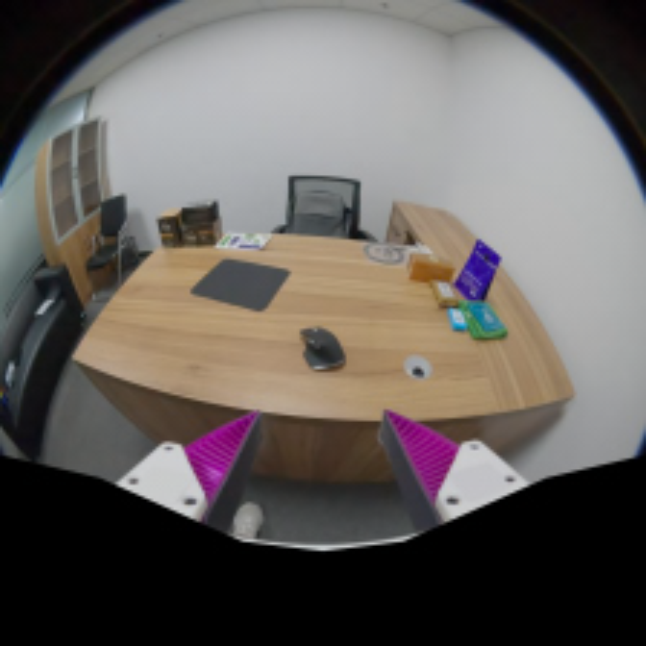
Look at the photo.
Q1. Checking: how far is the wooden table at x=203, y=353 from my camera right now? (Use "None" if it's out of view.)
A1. 52.6 cm

